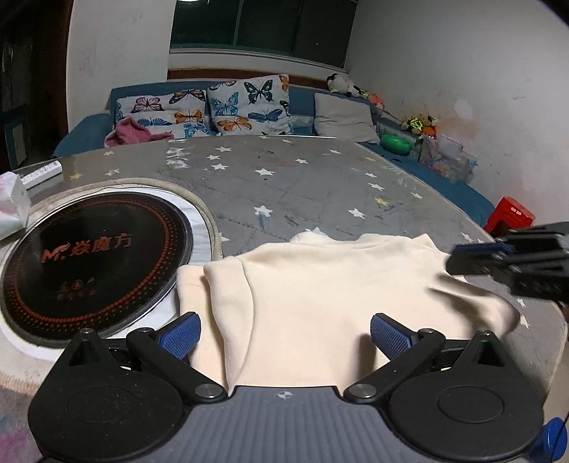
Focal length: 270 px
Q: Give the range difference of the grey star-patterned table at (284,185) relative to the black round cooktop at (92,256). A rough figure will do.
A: 6 inches farther.
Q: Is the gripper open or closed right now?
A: It is open
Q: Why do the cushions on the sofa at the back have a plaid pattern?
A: They aren't plaid; some have butterflies
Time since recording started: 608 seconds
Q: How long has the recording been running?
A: 608 seconds
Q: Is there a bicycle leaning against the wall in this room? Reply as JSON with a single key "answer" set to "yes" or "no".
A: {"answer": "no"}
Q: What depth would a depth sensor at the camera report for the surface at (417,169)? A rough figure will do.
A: The surface at (417,169) sits about 66 inches away.
